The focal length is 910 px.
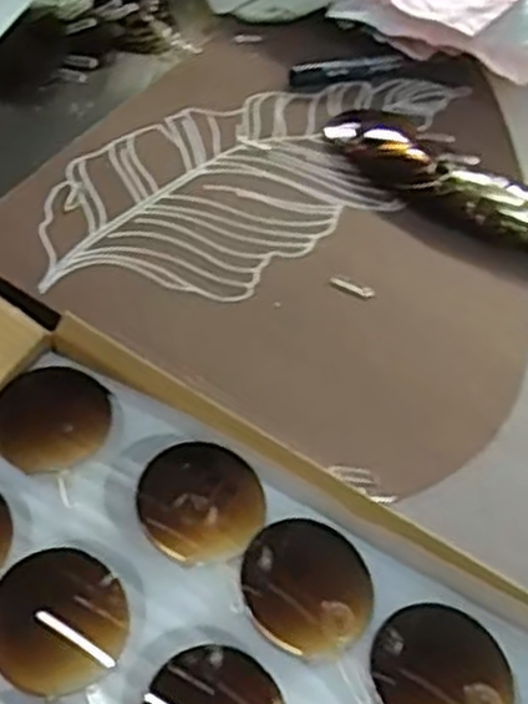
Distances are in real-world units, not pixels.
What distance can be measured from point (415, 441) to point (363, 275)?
11.6 cm

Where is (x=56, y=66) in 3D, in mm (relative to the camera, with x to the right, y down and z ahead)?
(-150, -207, 637)

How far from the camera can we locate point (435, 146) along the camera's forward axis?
64.8 centimetres

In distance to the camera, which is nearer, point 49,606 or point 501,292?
point 49,606

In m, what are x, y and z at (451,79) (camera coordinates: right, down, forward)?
(0.147, -0.215, 0.715)

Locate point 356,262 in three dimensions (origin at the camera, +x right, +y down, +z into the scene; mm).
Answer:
(58, -57, 577)

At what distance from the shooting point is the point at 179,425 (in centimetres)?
48.4

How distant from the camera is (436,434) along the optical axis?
51.3 centimetres

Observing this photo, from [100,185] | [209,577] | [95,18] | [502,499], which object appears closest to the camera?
[209,577]

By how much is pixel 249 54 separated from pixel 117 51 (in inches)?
4.05

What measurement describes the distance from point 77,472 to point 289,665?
137 mm

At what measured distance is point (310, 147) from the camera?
25.24 inches

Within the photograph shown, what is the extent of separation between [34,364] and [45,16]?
31.0cm

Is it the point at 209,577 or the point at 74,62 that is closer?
the point at 209,577

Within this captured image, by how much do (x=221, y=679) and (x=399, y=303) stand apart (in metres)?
0.24

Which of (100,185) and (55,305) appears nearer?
(55,305)

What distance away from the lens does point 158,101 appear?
64.1 centimetres

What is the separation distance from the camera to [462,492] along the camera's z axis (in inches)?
19.42

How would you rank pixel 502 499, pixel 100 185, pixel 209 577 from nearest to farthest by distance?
1. pixel 209 577
2. pixel 502 499
3. pixel 100 185

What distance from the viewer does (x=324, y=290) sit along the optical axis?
56.0cm

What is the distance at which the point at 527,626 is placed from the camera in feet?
1.50

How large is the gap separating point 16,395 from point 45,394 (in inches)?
0.64

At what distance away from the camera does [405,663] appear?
0.54 meters
